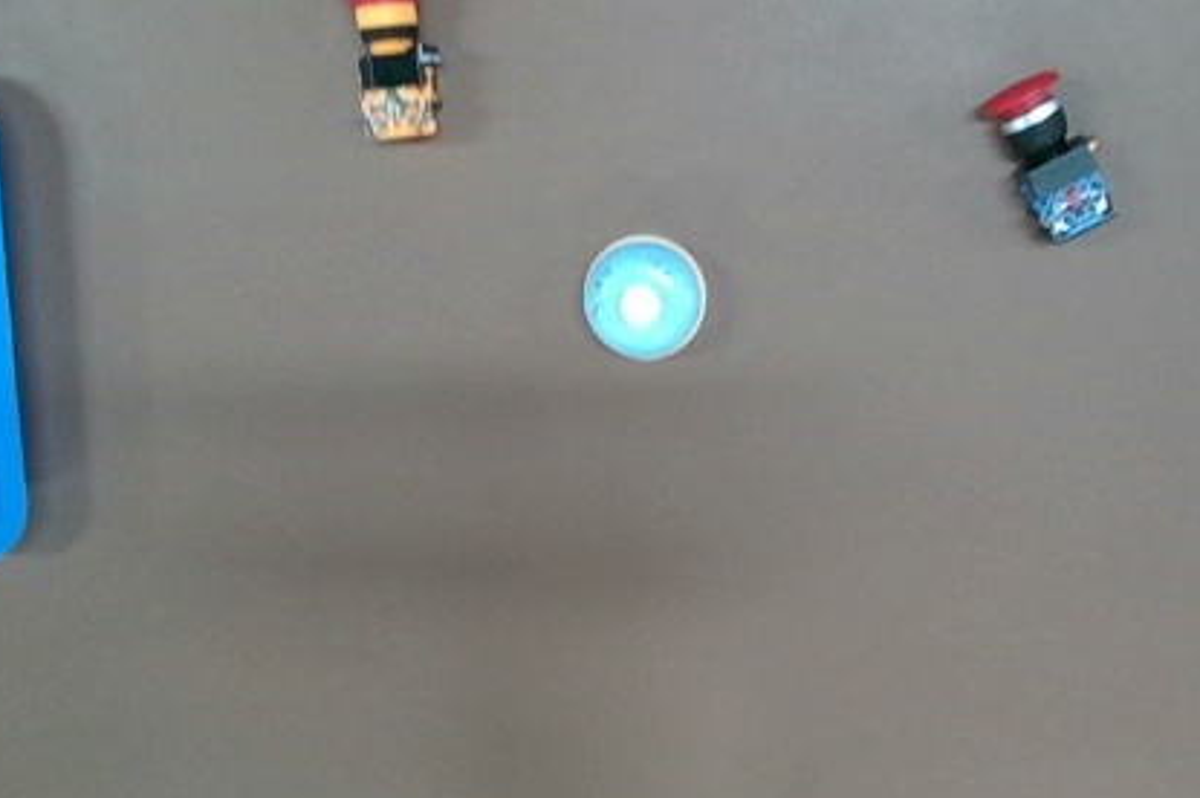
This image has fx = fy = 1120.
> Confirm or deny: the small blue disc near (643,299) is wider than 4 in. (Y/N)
N.
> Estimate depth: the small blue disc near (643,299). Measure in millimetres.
Its depth is about 550 mm.
